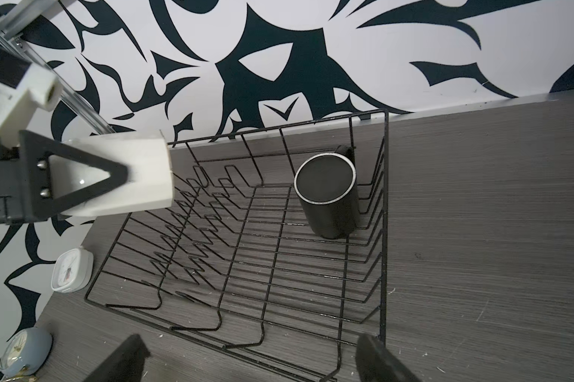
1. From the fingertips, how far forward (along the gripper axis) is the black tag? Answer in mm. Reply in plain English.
The camera can't see the black tag from here.
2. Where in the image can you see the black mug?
328,193
